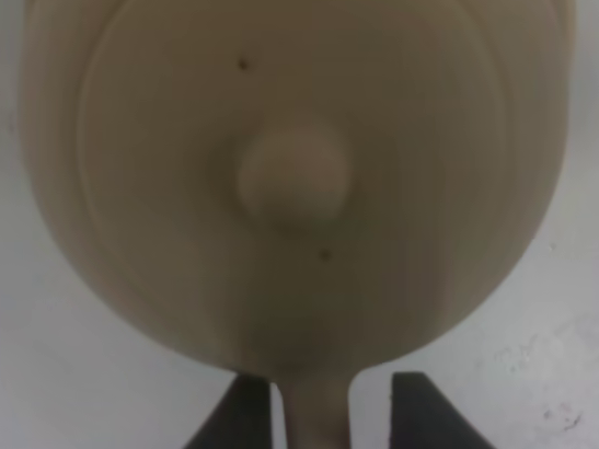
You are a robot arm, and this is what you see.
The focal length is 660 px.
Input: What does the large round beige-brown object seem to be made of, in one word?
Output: Ceramic
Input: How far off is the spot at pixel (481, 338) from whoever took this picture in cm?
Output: From the look of it, the spot at pixel (481, 338) is 17.5 centimetres from the camera.
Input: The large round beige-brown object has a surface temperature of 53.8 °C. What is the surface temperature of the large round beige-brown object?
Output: Its surface temperature is 53.8 °C.
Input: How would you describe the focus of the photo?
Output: Soft and blurry.
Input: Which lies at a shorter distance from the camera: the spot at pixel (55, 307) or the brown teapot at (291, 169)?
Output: Of the spot at pixel (55, 307) and the brown teapot at (291, 169), the lower depth value goes to the brown teapot at (291, 169).
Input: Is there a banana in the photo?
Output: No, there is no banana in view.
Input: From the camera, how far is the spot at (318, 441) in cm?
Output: The spot at (318, 441) appears at a camera distance of 10.2 centimetres.
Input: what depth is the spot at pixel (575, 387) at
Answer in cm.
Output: The distance from the camera to the spot at pixel (575, 387) is 18.1 centimetres.
